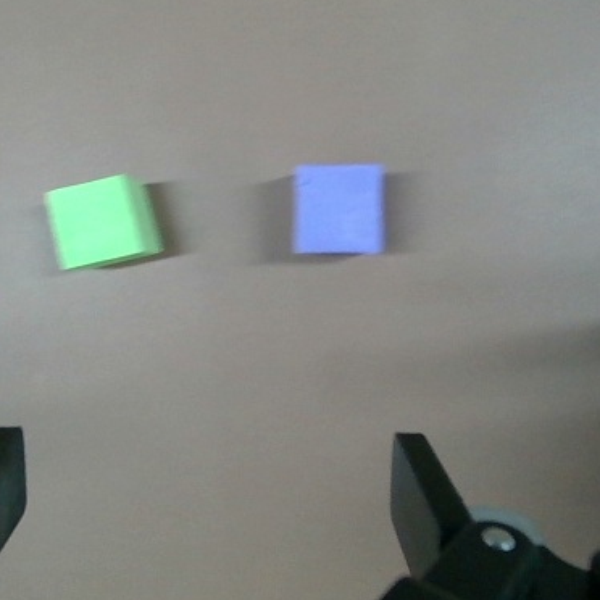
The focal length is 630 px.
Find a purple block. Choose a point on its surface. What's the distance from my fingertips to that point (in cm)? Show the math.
Where the fingertips would meet: pixel (209, 464), depth ≈ 16.4 cm
Purple block: pixel (337, 197), depth ≈ 44.6 cm
Ahead = object depth - fingertip depth = 44.6 - 16.4 = 28.2 cm
Right of the fingertips ≈ 7.4 cm
Down from the fingertips ≈ -8.4 cm
Straight-line distance = √(ahead² + right² + down²) = √(28.2² + 7.4² + (-8.4)²) = 30.3 cm
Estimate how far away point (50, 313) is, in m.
0.52
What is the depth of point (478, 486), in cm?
48.3
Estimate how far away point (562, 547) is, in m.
0.47
